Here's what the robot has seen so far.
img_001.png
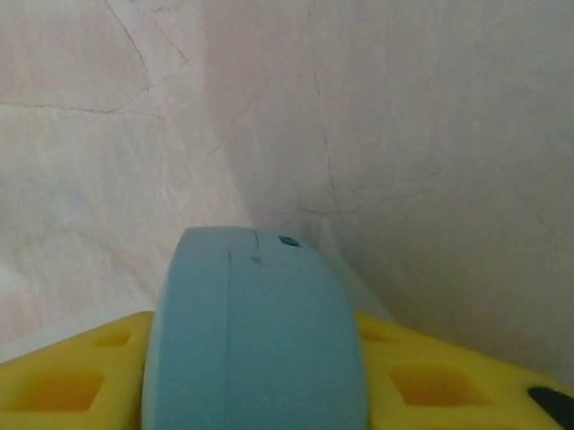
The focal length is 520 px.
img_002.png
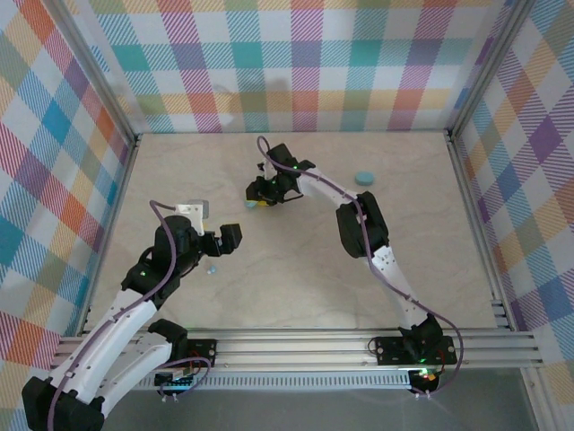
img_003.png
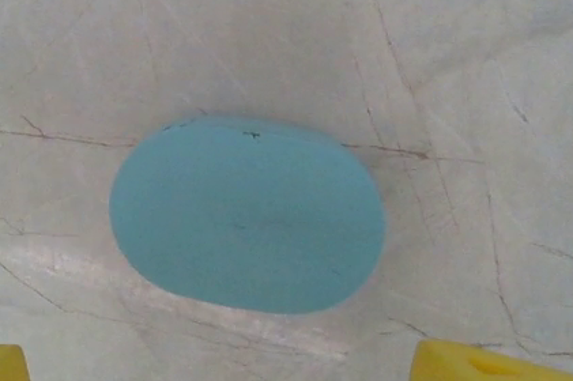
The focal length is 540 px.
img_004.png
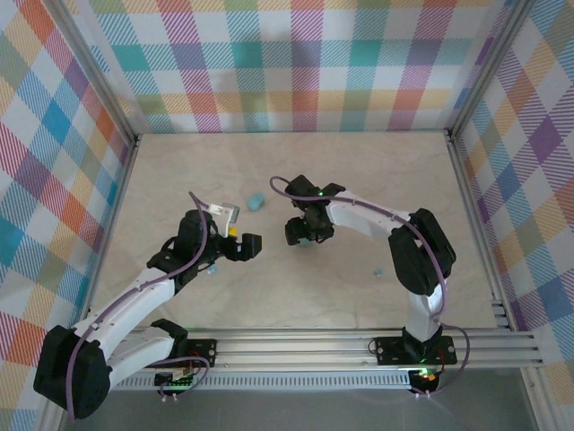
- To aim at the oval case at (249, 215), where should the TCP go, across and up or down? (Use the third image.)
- Slide 0.3 in right and 0.5 in up.
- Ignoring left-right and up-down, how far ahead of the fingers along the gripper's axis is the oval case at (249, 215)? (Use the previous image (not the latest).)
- 1.2 in.
